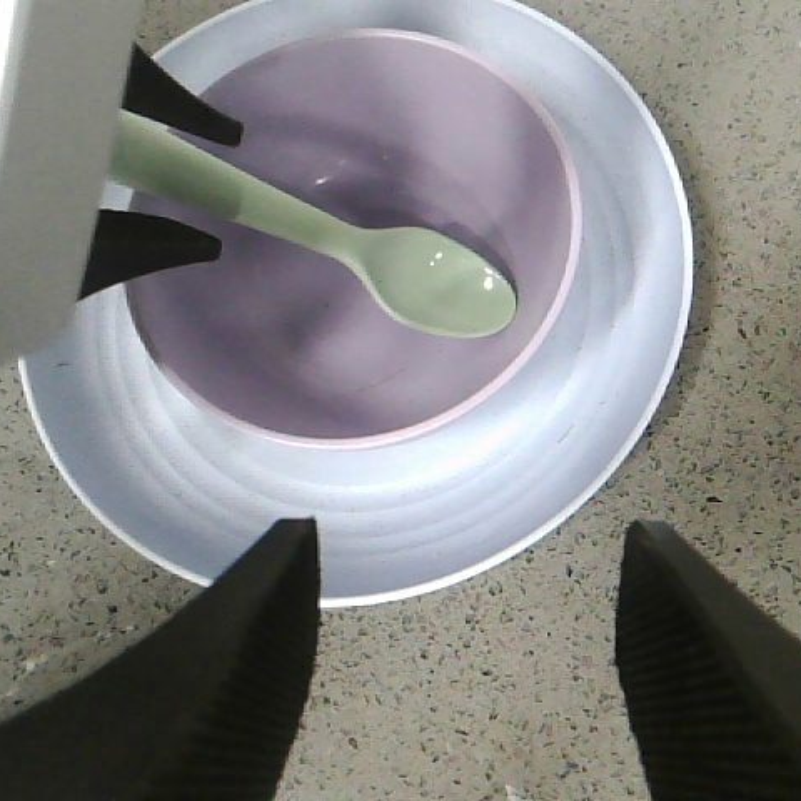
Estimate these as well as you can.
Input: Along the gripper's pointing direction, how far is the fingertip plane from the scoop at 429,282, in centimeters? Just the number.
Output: 15.7
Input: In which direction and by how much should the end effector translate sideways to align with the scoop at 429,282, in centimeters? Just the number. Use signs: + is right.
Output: -1.4
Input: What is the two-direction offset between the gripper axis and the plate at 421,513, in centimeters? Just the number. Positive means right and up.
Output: (-1.6, -5.6)
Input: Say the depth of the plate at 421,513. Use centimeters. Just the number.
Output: 24.6
